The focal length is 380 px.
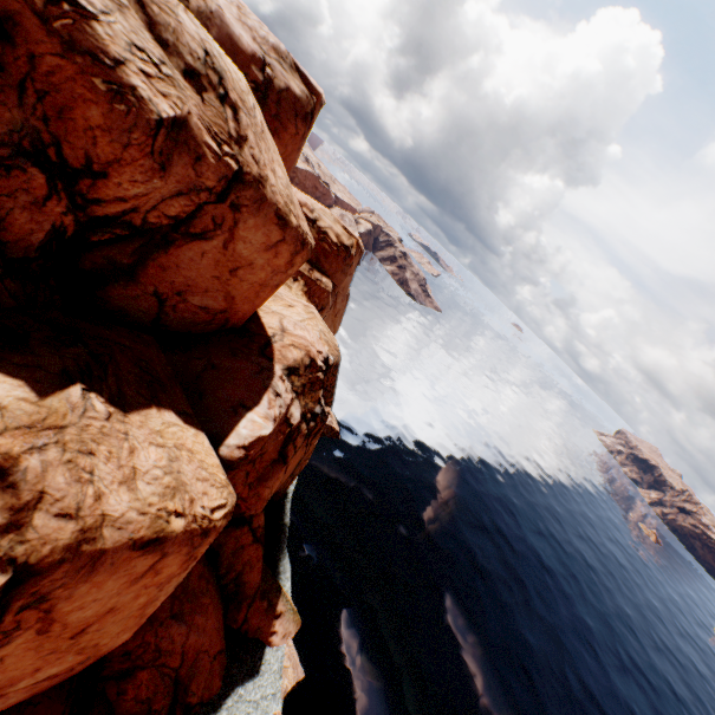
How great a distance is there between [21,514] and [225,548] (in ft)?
51.3

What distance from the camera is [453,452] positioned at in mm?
68768

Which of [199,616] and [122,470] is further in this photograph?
[199,616]

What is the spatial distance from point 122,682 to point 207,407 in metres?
12.3

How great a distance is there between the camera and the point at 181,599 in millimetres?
19117

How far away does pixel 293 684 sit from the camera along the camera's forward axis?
82.7 feet

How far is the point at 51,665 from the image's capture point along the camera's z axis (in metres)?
13.1

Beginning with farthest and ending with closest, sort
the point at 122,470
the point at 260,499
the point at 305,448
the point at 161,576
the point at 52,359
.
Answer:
1. the point at 305,448
2. the point at 260,499
3. the point at 161,576
4. the point at 122,470
5. the point at 52,359

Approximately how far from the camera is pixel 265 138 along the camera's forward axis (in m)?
20.2

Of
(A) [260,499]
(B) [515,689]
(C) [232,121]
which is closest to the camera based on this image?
(C) [232,121]

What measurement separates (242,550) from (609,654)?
61.9 m

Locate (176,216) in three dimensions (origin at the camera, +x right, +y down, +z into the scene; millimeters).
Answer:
(-7472, -5806, 15694)

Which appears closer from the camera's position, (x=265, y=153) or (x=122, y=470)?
(x=122, y=470)

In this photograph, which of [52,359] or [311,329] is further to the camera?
[311,329]

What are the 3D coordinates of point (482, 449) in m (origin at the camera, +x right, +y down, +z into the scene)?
(26.32, 19.40, 79.24)

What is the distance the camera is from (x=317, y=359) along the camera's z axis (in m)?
26.4

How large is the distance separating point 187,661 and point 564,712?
44.0m

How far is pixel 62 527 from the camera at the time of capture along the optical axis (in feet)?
34.1

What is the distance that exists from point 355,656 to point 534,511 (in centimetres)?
5702

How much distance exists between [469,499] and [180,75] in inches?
2437

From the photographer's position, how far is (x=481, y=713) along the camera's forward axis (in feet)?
110

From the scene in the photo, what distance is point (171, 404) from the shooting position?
52.3 feet

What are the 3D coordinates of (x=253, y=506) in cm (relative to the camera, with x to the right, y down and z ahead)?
(-618, 886, 2241)
